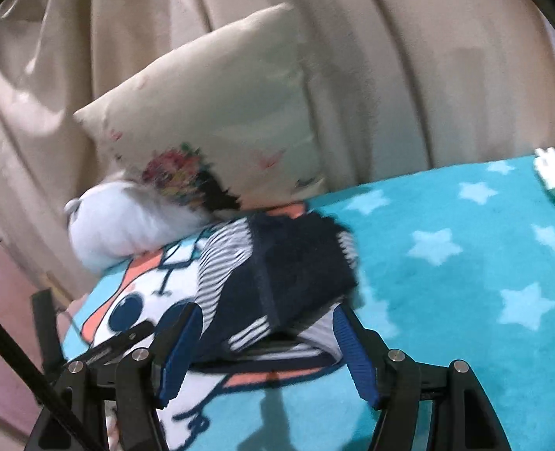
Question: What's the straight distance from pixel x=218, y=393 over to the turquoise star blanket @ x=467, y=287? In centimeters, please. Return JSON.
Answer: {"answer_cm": 23.3}

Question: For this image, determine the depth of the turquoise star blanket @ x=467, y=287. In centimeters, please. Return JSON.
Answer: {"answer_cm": 15.0}

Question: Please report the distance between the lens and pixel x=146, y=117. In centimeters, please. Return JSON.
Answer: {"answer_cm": 24.2}

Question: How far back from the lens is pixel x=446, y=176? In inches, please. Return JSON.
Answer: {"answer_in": 10.3}

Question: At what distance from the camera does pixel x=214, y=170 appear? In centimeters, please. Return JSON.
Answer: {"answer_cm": 29.8}

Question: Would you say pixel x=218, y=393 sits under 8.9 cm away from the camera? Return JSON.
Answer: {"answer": false}

